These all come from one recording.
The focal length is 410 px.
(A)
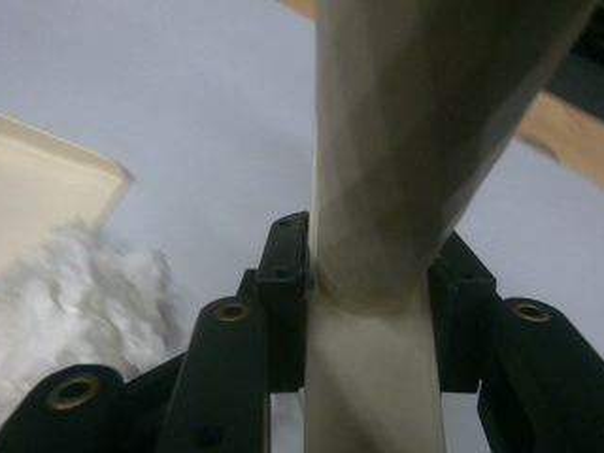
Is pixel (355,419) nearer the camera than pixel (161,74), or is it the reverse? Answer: pixel (355,419)
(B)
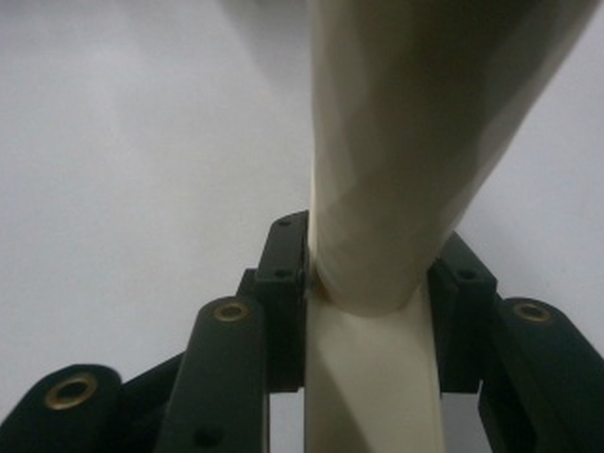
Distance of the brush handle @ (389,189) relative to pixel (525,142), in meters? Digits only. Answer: 0.195
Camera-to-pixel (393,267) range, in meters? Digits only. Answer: 0.069
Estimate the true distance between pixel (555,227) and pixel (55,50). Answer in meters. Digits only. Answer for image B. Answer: 0.295
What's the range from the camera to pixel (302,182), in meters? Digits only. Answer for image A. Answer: 0.256
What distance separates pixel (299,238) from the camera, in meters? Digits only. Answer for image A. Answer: 0.095
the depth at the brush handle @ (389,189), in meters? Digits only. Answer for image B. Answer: 0.053
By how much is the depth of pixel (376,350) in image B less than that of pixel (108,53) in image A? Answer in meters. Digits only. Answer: 0.226
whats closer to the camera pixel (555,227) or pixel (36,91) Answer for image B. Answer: pixel (555,227)
